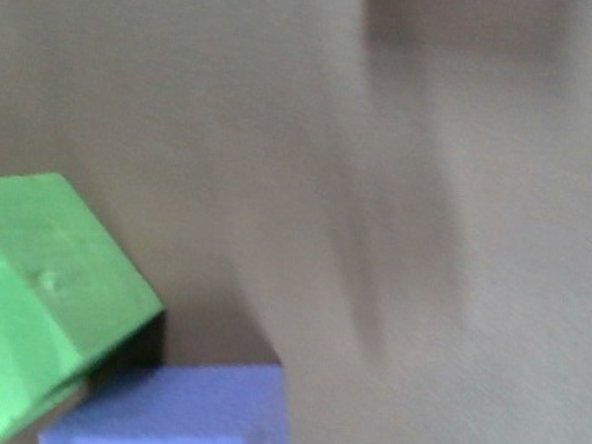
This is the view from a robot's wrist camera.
Input: Checking: how far is point x=485, y=359 from my camera right now? Roughly is fine.
Output: 205mm
Input: How far is it from point x=274, y=41 over to point x=172, y=237? Roughly is fine.
Output: 72mm
Input: Looking at this photo, what's the depth of point x=274, y=41? Roughly is fine.
Output: 204mm
Input: How far away does point x=75, y=230 sit from the point where this was shot? Roughly is fine.
Output: 201mm
Input: Estimate the distance that separates point x=144, y=198 and point x=353, y=227. Roughly is fine.
Output: 72mm
Input: how far point x=501, y=180 from point x=485, y=359
Roughly is fine.
Output: 58mm
